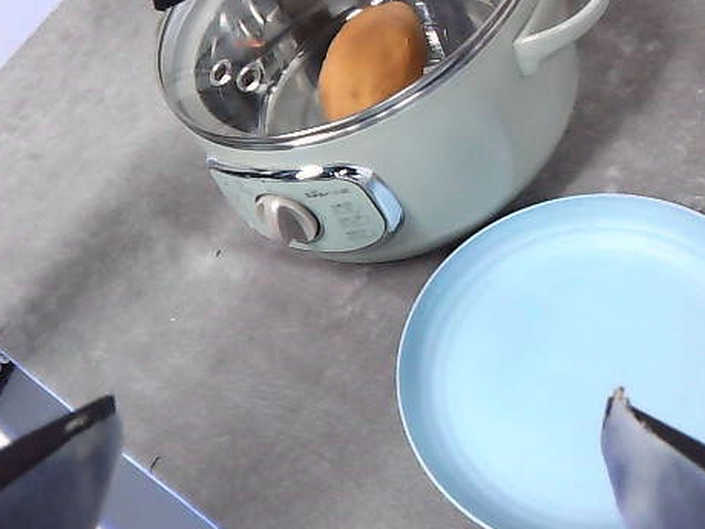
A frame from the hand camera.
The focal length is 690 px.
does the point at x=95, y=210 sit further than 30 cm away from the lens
yes
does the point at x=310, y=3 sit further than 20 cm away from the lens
yes
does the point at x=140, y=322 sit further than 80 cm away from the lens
no
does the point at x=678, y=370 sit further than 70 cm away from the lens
no
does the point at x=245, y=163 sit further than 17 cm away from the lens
yes
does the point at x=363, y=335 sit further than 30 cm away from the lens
yes
